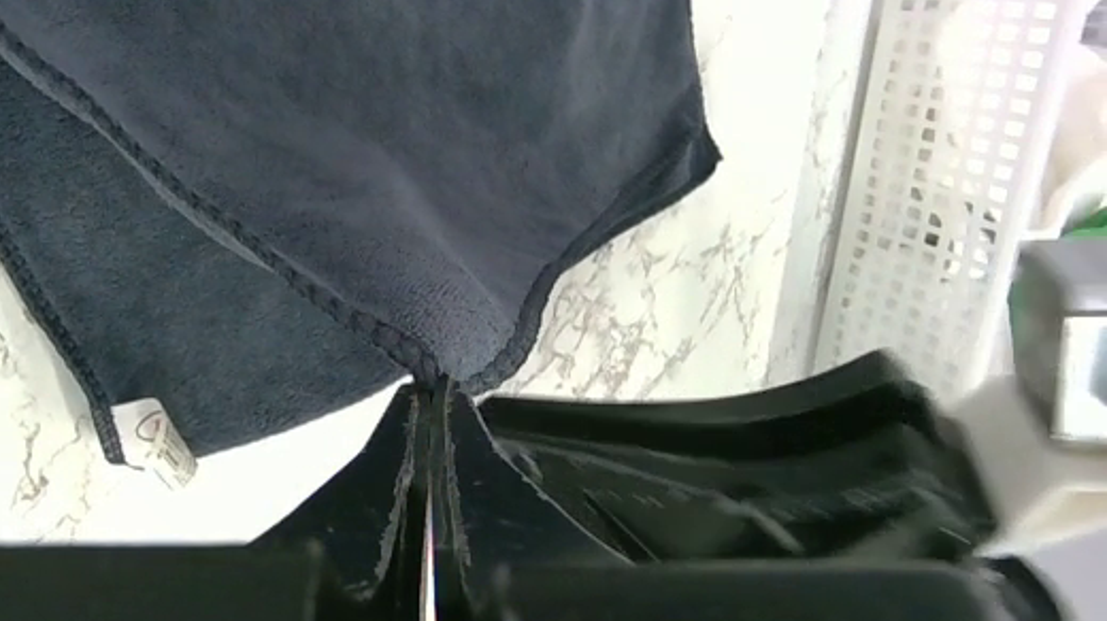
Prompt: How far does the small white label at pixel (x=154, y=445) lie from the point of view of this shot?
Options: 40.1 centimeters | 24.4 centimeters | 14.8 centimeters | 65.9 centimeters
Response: 24.4 centimeters

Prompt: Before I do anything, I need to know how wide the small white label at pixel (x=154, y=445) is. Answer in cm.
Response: 1.7 centimeters

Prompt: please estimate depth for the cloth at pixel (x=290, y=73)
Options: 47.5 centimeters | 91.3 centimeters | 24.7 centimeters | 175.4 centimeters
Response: 24.7 centimeters

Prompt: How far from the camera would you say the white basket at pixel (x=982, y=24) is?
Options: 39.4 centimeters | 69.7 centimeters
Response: 39.4 centimeters

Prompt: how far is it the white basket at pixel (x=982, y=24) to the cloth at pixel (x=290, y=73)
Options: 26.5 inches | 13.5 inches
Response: 13.5 inches

